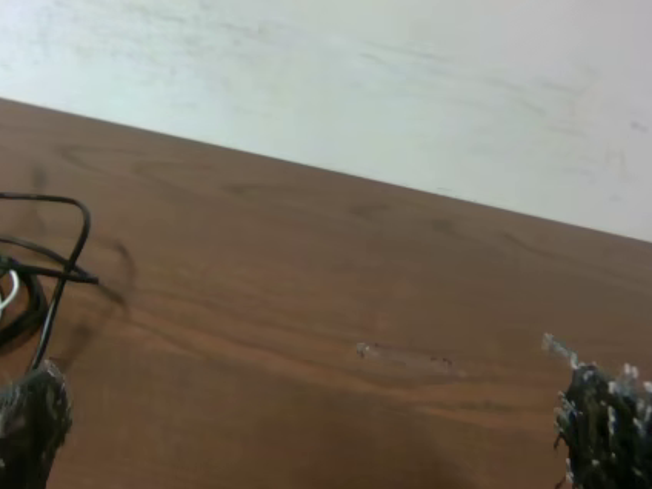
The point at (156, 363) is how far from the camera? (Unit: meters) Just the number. 0.313
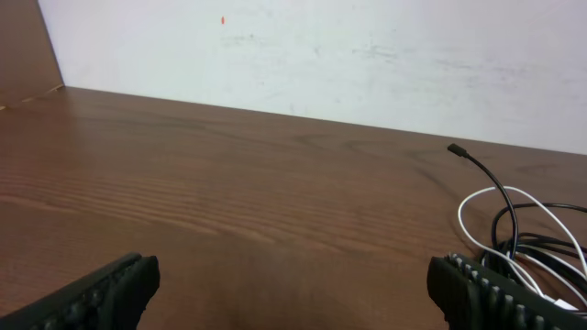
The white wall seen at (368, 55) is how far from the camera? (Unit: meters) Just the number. 0.543
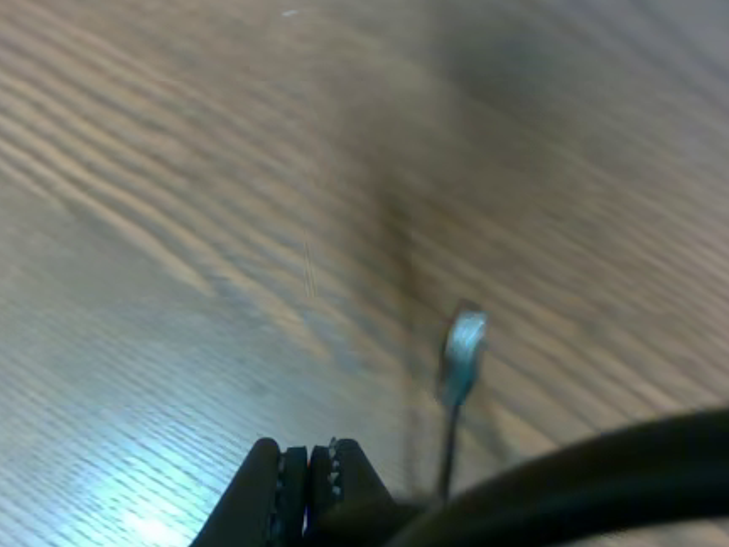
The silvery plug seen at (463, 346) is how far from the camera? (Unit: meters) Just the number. 0.252
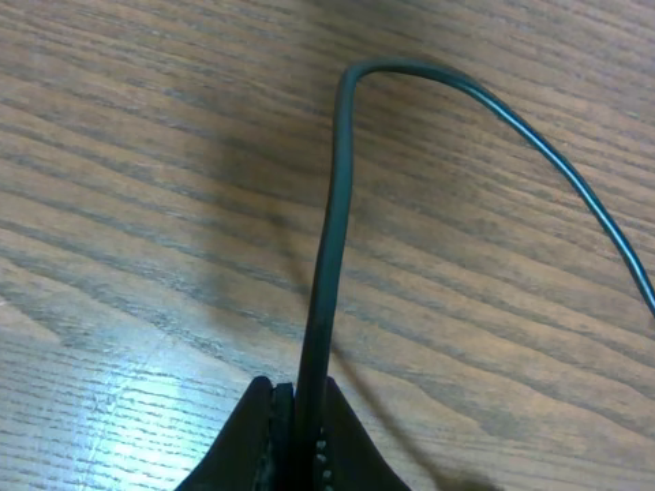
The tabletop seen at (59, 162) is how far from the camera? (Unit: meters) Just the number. 0.147
